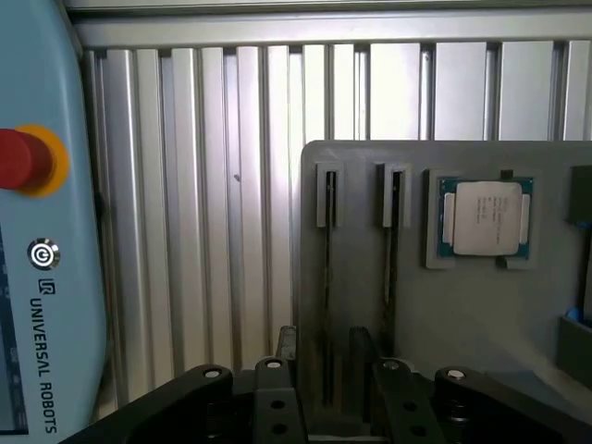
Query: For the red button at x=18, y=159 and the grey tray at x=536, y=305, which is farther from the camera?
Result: the grey tray
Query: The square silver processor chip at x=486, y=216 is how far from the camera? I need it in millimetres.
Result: 206 mm
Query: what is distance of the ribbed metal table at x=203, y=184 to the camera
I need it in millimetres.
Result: 232 mm
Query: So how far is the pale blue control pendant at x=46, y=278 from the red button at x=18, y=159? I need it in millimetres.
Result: 66 mm
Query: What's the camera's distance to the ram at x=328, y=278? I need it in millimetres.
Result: 223 mm
